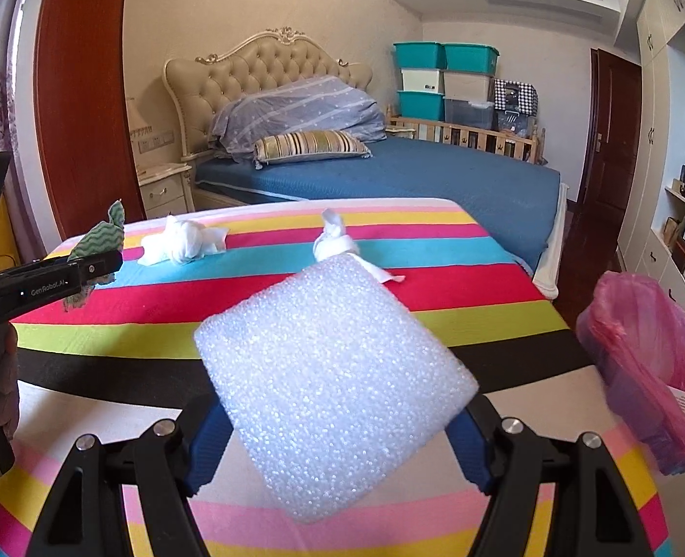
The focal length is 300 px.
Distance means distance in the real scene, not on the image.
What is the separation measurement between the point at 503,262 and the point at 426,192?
671 millimetres

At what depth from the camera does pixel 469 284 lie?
0.27 m

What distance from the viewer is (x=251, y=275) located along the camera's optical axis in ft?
0.95

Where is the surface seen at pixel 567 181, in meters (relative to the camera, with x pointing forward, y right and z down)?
(2.814, 2.777, -1.230)

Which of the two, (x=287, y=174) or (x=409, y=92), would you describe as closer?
(x=287, y=174)

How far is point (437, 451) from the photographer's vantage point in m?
0.14

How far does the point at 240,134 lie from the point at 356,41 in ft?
6.50

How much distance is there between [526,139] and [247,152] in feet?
8.39

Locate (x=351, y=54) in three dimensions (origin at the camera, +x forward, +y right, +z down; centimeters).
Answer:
(239.3, 9.2, -223.9)

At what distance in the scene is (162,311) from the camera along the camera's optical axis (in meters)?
0.24

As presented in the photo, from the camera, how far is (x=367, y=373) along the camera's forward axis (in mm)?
74

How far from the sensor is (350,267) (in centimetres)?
9.8

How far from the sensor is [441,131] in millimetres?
2913

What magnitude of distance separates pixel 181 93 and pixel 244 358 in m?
2.04

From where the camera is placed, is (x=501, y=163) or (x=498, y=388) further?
(x=501, y=163)

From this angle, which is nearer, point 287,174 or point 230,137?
point 287,174

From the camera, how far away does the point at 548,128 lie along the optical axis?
2.69 meters

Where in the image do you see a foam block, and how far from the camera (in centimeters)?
[335,383], 7.2 centimeters
